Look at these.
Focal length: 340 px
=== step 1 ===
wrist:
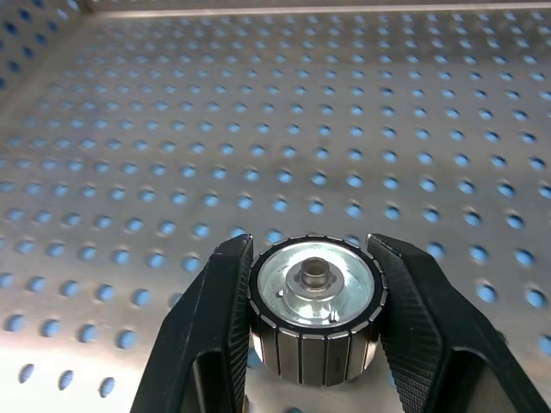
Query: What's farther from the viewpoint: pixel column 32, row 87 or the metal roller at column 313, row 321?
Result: pixel column 32, row 87
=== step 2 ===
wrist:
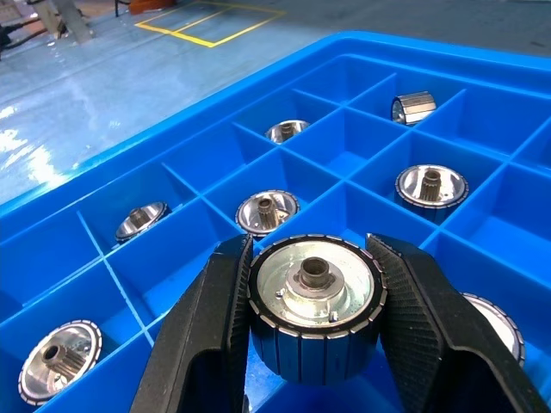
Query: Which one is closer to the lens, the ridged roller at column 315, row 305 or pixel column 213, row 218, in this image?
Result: ridged roller at column 315, row 305
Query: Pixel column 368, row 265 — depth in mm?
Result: 87
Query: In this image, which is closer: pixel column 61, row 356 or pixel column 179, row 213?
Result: pixel column 61, row 356
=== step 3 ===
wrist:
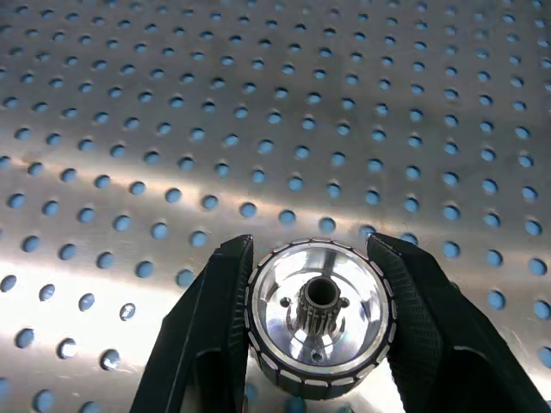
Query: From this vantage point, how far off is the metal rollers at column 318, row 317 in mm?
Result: 73
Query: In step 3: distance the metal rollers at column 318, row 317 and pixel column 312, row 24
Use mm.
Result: 198
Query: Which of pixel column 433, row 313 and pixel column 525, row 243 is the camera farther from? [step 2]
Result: pixel column 525, row 243
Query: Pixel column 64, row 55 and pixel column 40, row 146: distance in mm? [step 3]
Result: 67
